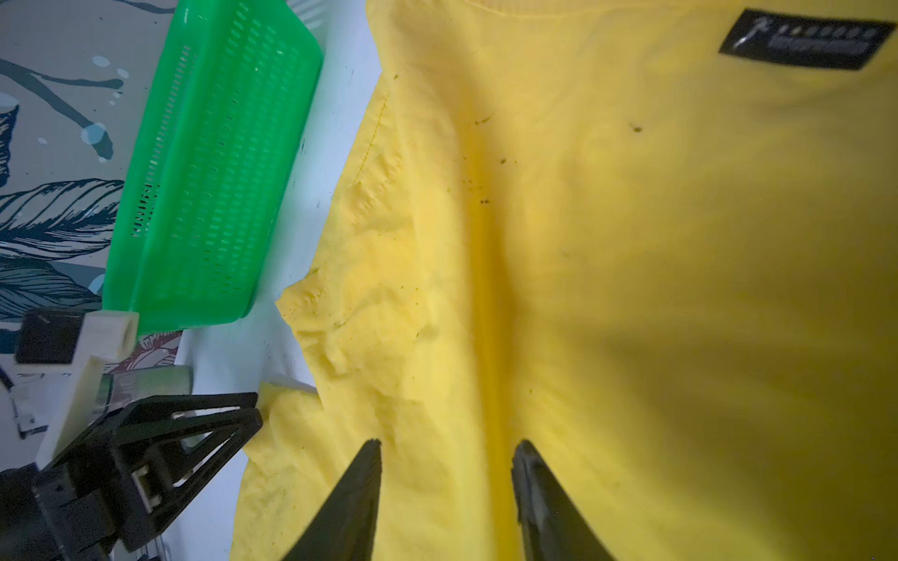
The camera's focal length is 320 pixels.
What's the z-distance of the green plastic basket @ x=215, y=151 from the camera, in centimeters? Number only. 27.9
